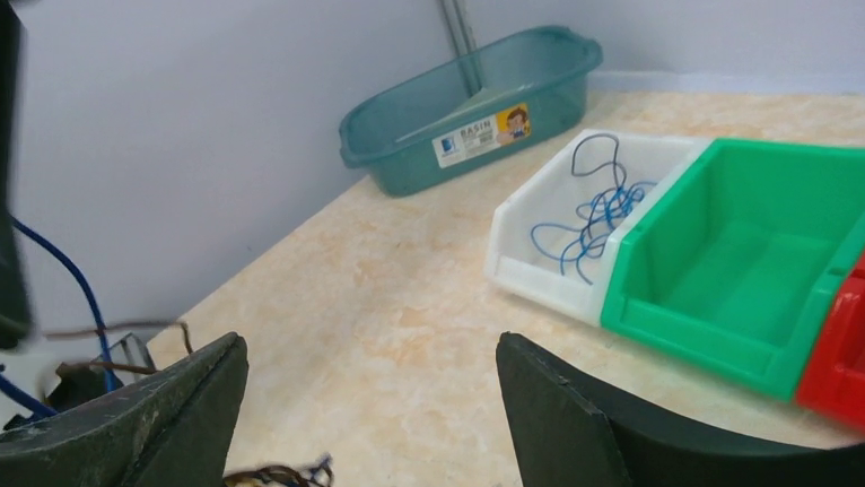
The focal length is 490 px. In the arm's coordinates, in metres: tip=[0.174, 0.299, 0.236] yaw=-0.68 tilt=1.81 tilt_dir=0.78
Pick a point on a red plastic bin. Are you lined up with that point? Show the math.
Red plastic bin: pixel (831, 392)
Where the gripper would land if it went straight down: below the picture
Error right in the picture ≈ 0.190 m
Error up in the picture ≈ 0.065 m
Picture right, in the arm's axes = (cos(yaw), sin(yaw)) = (cos(-0.68), sin(-0.68)) = (0.778, -0.629)
Picture up, in the arm's axes = (-sin(yaw), cos(yaw)) = (0.629, 0.778)
Move = error right × picture right + error up × picture up = 0.190 × (0.778, -0.629) + 0.065 × (0.629, 0.778) = (0.189, -0.069) m
Target = tip + move = (0.174, 0.299) + (0.189, -0.069) = (0.363, 0.230) m
Distance to move = √(0.189² + (-0.069)²) = 0.201 m
Lined up (within 0.02 m)? 0.201 ≥ 0.02, so no
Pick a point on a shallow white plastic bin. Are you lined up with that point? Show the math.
Shallow white plastic bin: pixel (655, 157)
Where the gripper would land if it went straight down: below the picture
Error right in the picture ≈ 0.205 m
Error up in the picture ≈ 0.300 m
Picture right, in the arm's axes = (cos(yaw), sin(yaw)) = (cos(-0.68), sin(-0.68)) = (0.778, -0.629)
Picture up, in the arm's axes = (-sin(yaw), cos(yaw)) = (0.629, 0.778)
Move = error right × picture right + error up × picture up = 0.205 × (0.778, -0.629) + 0.300 × (0.629, 0.778) = (0.348, 0.104) m
Target = tip + move = (0.174, 0.299) + (0.348, 0.104) = (0.522, 0.403) m
Distance to move = √(0.348² + 0.104²) = 0.363 m
Lined up (within 0.02 m)? 0.363 ≥ 0.02, so no
